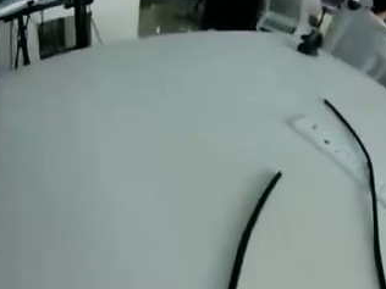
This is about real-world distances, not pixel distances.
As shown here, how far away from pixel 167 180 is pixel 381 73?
90.9cm

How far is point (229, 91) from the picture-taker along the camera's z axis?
42.2 centimetres

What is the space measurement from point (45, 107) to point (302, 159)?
14.38 inches

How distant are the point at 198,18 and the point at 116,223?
4143mm

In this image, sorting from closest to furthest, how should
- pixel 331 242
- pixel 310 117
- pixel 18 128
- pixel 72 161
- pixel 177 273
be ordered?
pixel 177 273 → pixel 331 242 → pixel 72 161 → pixel 18 128 → pixel 310 117

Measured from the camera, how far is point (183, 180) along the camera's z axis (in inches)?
10.08

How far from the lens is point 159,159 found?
27.6 centimetres

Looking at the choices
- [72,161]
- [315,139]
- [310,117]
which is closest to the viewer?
[72,161]

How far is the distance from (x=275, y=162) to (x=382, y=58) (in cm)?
82.4

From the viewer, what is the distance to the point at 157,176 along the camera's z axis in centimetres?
25.6

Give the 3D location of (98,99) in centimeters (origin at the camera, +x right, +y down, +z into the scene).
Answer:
(-14.0, -7.0, 36.2)

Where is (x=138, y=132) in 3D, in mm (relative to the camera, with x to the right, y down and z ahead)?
(-66, -16, 309)

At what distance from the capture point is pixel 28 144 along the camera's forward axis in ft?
0.90

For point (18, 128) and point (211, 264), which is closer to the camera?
point (211, 264)

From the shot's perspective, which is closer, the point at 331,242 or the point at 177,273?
the point at 177,273

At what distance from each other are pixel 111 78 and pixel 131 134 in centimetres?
16.8

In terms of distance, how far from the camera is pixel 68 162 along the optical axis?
0.26 metres

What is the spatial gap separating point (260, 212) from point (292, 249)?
47 millimetres

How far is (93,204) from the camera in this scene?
0.720ft

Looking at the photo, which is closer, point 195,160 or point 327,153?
point 195,160

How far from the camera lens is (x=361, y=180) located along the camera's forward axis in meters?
0.29

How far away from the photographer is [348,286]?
173 millimetres

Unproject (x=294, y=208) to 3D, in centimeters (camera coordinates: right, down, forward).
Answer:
(10.2, 6.3, 24.2)
